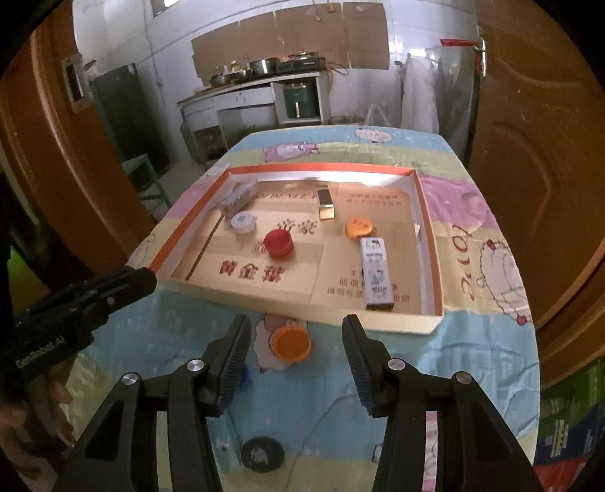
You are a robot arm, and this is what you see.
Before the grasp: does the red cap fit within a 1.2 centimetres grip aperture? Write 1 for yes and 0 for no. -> 0
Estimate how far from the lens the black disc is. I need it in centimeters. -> 11.9 centimetres
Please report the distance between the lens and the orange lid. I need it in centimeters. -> 18.0 centimetres
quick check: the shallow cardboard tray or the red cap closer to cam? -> The red cap
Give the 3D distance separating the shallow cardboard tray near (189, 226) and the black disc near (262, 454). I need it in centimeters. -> 28.0 centimetres
